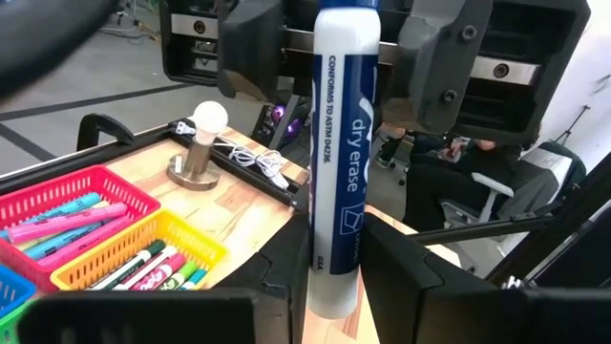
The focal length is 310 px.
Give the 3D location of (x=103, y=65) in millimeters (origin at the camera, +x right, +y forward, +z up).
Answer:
(-1898, 2849, 1020)

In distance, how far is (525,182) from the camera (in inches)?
71.58

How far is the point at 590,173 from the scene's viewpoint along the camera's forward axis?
0.476 meters

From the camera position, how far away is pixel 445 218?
2158 mm

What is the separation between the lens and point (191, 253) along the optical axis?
1.360ft

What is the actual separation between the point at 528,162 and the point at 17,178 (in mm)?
2308

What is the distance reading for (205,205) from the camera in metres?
0.546

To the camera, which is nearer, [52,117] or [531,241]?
[531,241]

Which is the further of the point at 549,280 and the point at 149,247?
the point at 549,280

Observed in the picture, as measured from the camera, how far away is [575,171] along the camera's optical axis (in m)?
1.786

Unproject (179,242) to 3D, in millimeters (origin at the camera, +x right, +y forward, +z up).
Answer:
(-172, 417, -91)

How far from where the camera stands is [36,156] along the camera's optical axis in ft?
5.351

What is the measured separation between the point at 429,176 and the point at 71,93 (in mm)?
2634

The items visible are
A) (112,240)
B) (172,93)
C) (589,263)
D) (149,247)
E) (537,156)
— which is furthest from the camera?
(172,93)

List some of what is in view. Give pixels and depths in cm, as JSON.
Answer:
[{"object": "white bulb", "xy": [208, 119], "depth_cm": 53.2}, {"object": "yellow basket", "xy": [186, 248], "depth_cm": 41.6}, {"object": "red basket", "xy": [57, 196], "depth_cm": 39.0}, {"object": "white-barrelled marker", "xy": [339, 162], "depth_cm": 8.6}]

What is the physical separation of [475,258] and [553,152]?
89.3cm

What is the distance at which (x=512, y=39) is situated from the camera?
0.124m

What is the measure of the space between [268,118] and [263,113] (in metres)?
0.080
